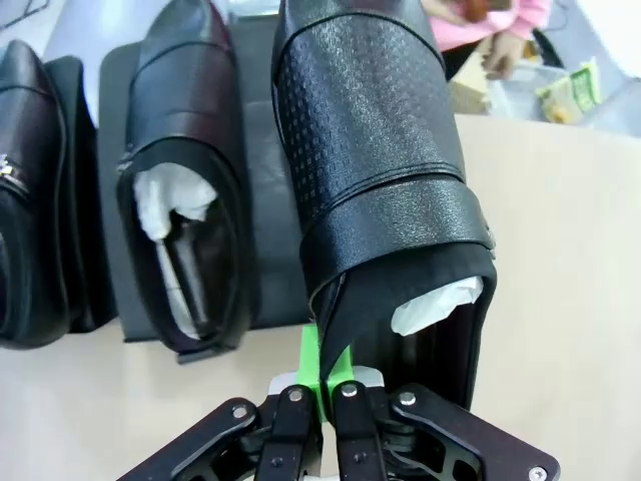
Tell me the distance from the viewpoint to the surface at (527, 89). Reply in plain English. It's 153.2 cm away.
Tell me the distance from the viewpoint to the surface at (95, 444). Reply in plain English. It's 29.4 cm away.
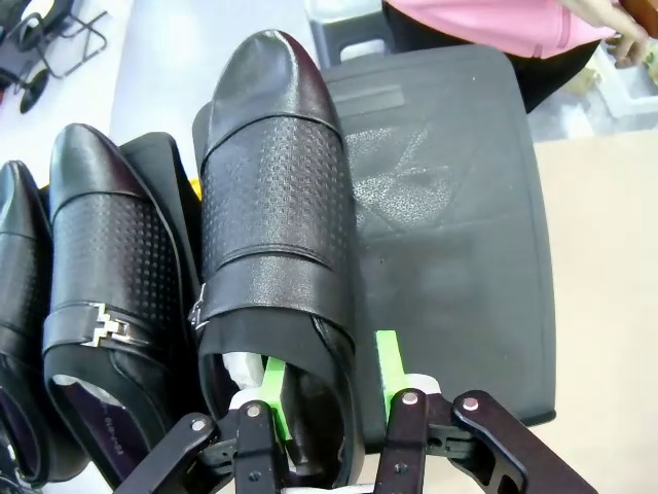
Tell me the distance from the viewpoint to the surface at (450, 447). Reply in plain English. It's 9.2 cm away.
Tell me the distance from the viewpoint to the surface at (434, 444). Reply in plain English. It's 9.4 cm away.
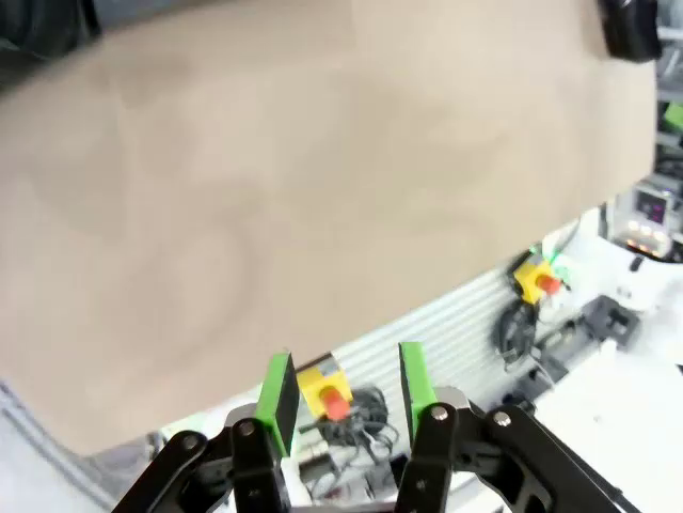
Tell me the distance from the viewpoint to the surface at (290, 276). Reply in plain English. It's 39.5 cm away.
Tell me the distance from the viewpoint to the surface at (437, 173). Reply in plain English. It's 42.3 cm away.
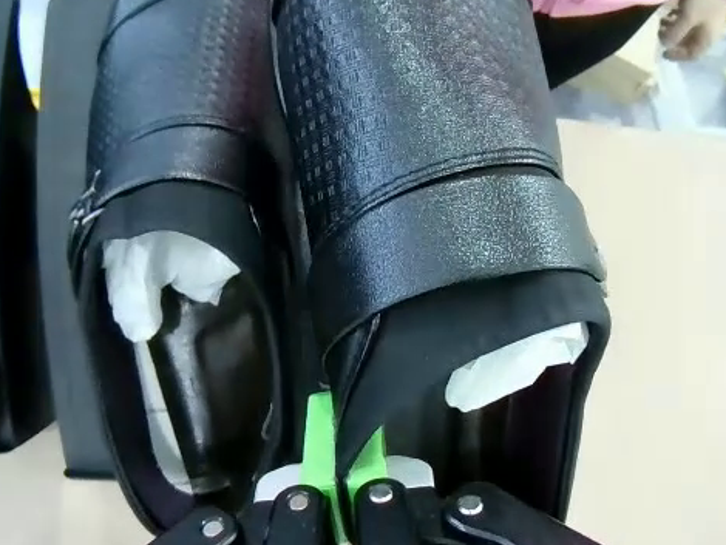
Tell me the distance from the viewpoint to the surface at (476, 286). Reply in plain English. It's 10.1 cm away.
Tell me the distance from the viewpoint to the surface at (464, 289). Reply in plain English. It's 10.1 cm away.
